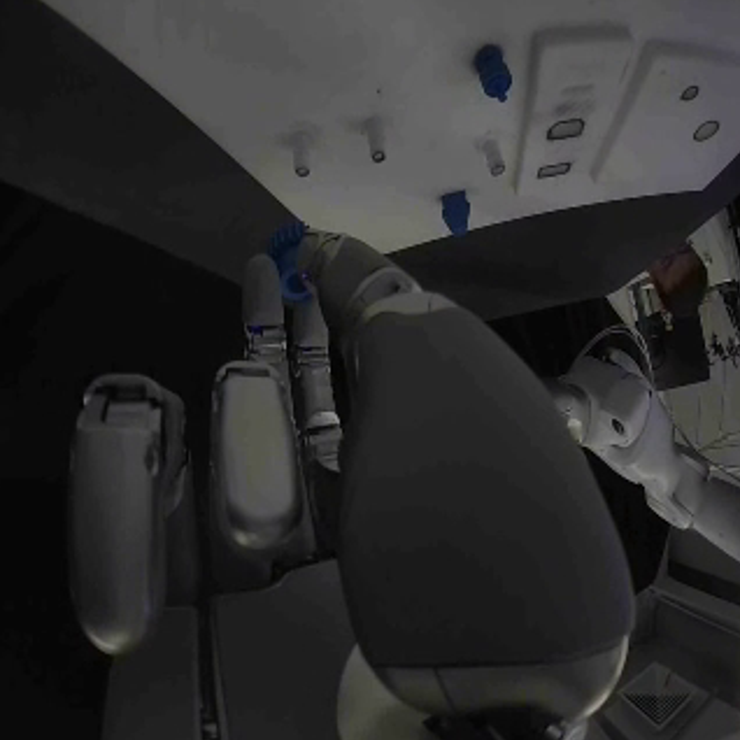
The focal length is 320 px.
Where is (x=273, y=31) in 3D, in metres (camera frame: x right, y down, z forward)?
(-0.039, -0.109, 0.093)

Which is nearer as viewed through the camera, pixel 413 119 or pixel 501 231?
pixel 413 119

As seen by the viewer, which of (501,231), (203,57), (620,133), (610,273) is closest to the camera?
(203,57)

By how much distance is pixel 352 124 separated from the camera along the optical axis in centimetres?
15.0

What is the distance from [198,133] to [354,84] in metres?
0.085

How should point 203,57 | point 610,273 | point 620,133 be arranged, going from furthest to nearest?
point 610,273 → point 620,133 → point 203,57

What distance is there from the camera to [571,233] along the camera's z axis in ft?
0.978

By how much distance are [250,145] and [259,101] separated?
29 millimetres

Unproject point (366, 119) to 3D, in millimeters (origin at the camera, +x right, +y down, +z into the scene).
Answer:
(-2, -108, 148)

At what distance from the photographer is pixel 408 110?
14.4 centimetres

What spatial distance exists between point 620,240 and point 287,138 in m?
0.401

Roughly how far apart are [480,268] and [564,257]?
0.394 ft

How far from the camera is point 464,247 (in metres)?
0.323

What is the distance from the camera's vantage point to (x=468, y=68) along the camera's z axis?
120mm

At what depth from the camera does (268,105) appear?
12.8 centimetres

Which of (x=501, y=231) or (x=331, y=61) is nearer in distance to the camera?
(x=331, y=61)

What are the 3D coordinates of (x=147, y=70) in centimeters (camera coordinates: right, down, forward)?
(-9.6, -10.4, 9.0)

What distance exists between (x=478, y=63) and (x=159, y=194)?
200 millimetres

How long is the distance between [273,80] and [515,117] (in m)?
0.133

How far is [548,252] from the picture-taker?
34.5cm

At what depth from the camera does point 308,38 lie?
0.099 meters

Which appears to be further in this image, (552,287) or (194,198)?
(552,287)

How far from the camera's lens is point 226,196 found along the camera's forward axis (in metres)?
0.190
